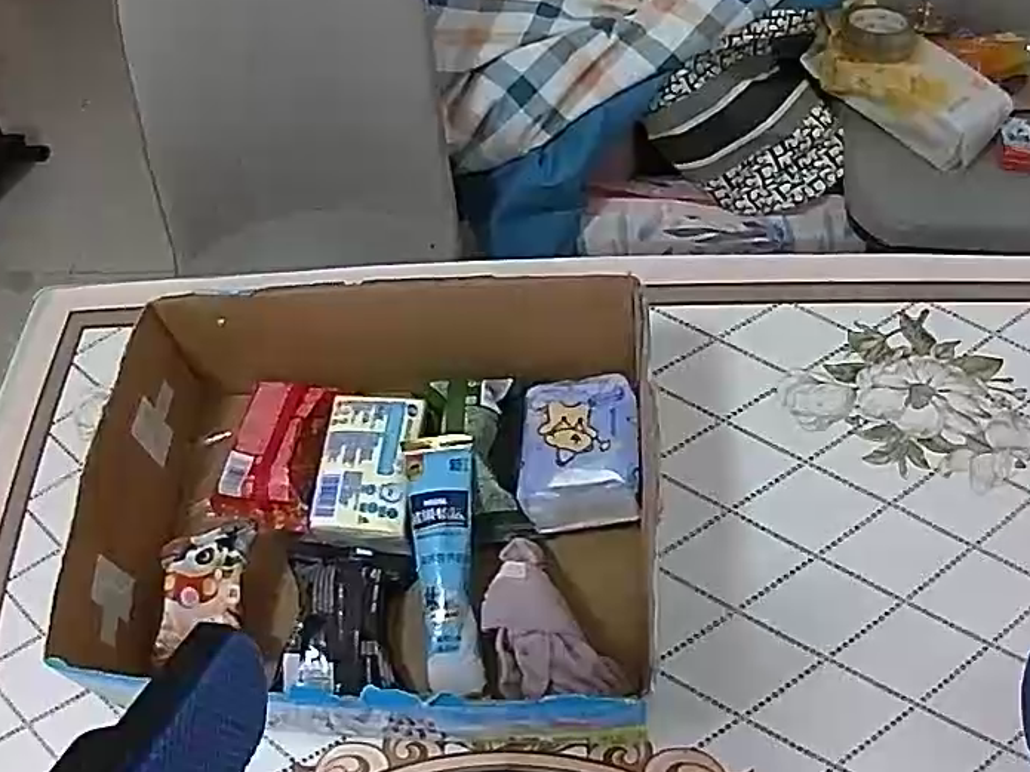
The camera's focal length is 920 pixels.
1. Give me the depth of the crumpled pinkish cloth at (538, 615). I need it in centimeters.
48.7 cm
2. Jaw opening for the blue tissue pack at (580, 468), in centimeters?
7.1 cm
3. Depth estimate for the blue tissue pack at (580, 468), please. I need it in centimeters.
53.9 cm
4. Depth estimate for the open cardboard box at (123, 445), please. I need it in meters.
0.512 m
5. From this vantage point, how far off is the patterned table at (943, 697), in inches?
19.8 in
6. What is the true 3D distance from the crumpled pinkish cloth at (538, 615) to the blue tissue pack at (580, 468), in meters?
0.094 m
